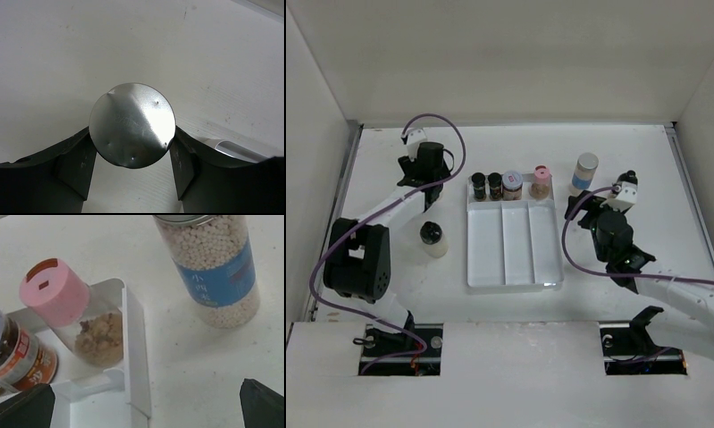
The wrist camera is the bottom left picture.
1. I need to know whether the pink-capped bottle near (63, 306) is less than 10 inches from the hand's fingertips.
Yep.
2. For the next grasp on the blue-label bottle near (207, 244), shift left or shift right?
Right.
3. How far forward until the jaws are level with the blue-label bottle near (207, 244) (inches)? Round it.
4 inches.
